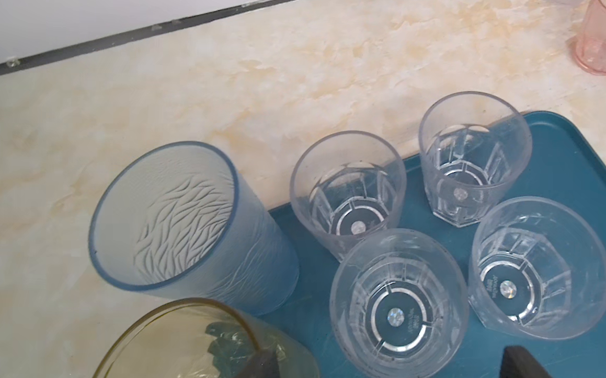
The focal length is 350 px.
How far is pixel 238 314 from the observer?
0.180 meters

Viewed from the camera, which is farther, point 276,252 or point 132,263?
point 276,252

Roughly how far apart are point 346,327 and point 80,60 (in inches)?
19.21

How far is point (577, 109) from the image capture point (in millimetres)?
320

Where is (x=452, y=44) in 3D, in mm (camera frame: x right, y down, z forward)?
(184, -168, 396)

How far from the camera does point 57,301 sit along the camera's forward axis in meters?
0.383

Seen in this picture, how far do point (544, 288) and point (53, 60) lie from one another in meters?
0.645

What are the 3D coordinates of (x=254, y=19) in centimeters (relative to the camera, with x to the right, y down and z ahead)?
(-5.9, -21.5, 49.1)

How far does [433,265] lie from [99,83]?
0.457 m

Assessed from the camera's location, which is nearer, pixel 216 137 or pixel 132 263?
pixel 132 263

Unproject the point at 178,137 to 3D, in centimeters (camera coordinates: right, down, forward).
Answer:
(-13.1, -5.6, 43.4)

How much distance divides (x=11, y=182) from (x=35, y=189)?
3.1cm

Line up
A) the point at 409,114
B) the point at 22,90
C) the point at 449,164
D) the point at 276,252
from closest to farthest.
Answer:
the point at 276,252
the point at 449,164
the point at 409,114
the point at 22,90

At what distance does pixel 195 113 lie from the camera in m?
0.443

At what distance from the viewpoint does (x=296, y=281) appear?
32.4 centimetres

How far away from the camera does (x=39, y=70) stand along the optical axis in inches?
20.95

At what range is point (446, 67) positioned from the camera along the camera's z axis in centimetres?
38.4

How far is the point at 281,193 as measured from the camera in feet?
1.213

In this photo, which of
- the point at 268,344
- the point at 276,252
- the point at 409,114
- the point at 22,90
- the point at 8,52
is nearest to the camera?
the point at 268,344

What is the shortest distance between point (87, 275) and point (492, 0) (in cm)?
53.6

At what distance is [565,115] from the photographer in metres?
0.321

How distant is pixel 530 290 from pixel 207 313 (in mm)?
245

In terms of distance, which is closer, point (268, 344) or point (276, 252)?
point (268, 344)
